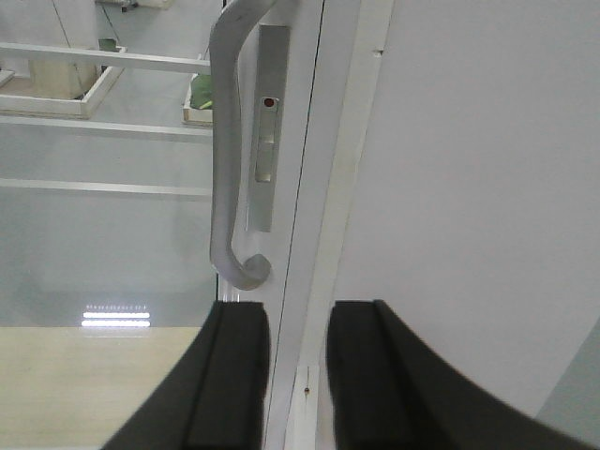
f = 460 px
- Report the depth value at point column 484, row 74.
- 44.2 centimetres
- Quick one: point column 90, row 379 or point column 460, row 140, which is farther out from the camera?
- Point column 90, row 379
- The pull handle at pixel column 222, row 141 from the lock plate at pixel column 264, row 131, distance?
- 5.0 centimetres
